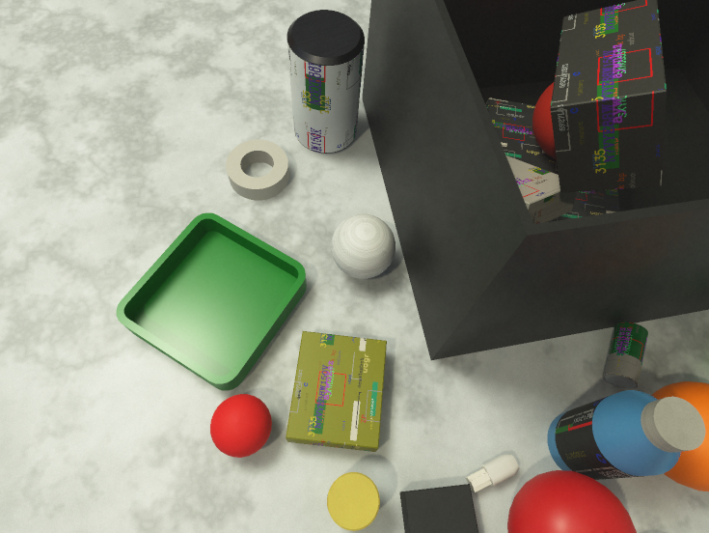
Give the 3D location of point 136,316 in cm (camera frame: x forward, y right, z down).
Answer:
(41.6, -18.5, 4.2)

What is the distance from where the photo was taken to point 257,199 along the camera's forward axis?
0.47 m

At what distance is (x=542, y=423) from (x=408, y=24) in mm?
326

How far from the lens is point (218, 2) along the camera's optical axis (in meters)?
0.59

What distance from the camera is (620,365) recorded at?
1.314 ft

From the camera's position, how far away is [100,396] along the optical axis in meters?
0.39

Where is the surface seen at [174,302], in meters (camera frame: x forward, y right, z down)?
(0.424, -0.156, 0.031)

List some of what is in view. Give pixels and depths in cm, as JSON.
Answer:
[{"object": "ball", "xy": [240, 425], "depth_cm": 34.5}, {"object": "can", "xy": [325, 78], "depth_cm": 41.1}, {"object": "plug", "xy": [493, 472], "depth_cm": 36.9}, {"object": "bottle", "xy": [625, 435], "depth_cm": 30.3}]

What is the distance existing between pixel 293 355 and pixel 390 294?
10.1cm

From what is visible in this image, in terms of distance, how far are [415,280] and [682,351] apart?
248mm

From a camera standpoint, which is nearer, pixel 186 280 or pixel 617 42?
pixel 617 42

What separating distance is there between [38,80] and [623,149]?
0.57 m

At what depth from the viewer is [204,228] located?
44.6 cm

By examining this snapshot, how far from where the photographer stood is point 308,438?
359mm

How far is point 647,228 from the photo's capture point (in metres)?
0.24

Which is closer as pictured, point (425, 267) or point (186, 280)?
point (425, 267)

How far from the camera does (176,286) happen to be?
0.43 m
